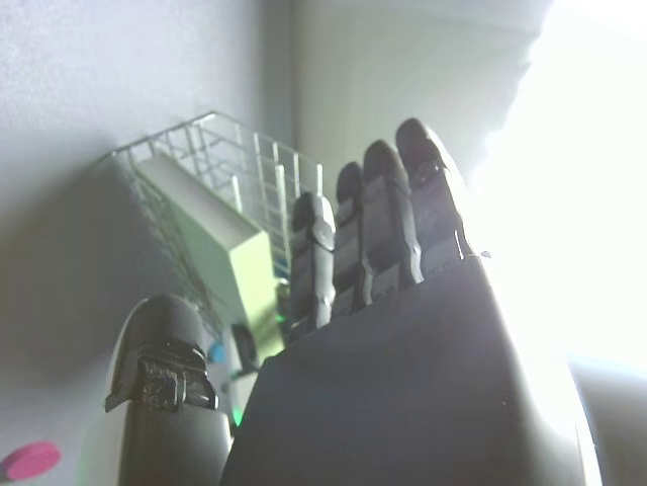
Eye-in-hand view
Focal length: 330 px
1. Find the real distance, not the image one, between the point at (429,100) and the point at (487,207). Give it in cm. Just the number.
16.6
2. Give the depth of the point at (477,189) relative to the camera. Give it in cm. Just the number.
45.6
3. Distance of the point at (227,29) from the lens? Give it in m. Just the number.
0.358
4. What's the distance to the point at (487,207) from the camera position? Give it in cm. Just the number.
46.8
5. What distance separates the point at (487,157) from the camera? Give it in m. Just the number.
0.422
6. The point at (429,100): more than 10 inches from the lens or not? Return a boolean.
True
